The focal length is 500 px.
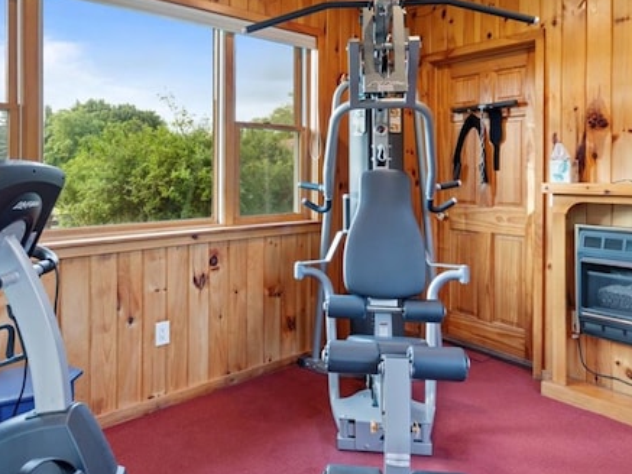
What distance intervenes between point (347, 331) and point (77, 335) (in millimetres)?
1726

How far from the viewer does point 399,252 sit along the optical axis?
2.22 metres

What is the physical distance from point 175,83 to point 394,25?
1222 millimetres

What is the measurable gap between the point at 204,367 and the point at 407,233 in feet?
4.58

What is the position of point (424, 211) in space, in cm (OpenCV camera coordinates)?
(57, -14, 265)

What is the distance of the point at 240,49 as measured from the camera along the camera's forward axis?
2923mm

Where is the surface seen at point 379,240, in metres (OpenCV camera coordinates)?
(0.28, 0.01, 2.23)

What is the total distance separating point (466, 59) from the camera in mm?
3431

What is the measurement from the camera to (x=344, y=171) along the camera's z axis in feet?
11.2

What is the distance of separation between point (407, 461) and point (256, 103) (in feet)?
7.28

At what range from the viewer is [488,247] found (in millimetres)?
3459

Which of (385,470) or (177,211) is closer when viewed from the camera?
(385,470)

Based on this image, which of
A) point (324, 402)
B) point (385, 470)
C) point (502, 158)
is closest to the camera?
point (385, 470)

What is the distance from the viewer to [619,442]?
2.34 m

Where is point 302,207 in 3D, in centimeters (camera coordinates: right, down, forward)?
(-9, -20, 334)

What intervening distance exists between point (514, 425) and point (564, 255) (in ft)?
3.00

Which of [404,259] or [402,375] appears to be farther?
[404,259]

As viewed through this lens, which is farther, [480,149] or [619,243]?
[480,149]

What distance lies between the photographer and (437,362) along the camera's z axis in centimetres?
153

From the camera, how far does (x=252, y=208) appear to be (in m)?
3.08

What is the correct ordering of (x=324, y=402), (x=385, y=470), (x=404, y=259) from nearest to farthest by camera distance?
(x=385, y=470) → (x=404, y=259) → (x=324, y=402)

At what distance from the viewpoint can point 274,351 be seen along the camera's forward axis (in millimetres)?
3170

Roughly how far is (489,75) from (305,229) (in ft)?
5.28
